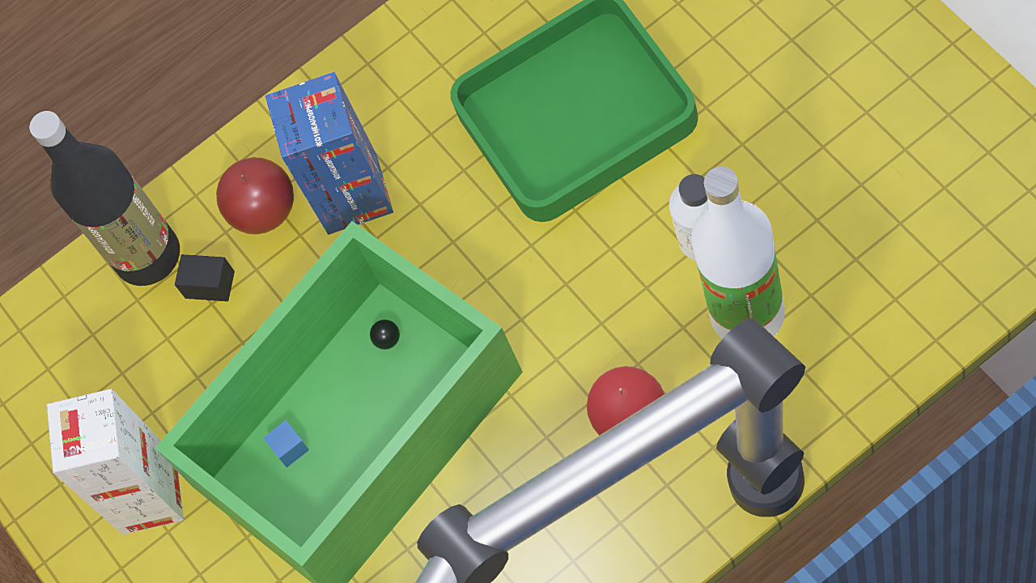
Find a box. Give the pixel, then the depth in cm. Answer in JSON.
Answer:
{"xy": [329, 153], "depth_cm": 220.6}

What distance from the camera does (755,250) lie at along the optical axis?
6.700 feet

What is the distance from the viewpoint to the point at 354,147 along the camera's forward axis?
2.210 meters

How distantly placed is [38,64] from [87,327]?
53.56 inches

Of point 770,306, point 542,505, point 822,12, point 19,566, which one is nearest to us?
point 542,505

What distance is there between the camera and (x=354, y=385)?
2.275m

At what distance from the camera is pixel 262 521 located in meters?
2.106

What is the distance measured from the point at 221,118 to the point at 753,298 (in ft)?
5.218

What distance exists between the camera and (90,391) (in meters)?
2.329

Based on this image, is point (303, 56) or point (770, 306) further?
point (303, 56)

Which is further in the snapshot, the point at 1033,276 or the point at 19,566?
the point at 19,566

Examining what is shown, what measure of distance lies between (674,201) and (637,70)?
0.224 meters

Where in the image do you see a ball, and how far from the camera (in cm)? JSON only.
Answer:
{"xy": [384, 334], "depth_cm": 226.0}

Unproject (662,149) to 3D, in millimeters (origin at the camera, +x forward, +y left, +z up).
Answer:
(2319, -152, 150)

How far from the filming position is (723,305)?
2.133 meters

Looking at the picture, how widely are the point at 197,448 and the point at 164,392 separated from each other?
137mm

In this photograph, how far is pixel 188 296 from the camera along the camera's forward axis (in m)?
2.346

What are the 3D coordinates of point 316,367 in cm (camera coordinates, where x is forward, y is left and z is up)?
(229.1, 21.0, -7.9)

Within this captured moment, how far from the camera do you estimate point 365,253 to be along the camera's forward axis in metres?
2.238
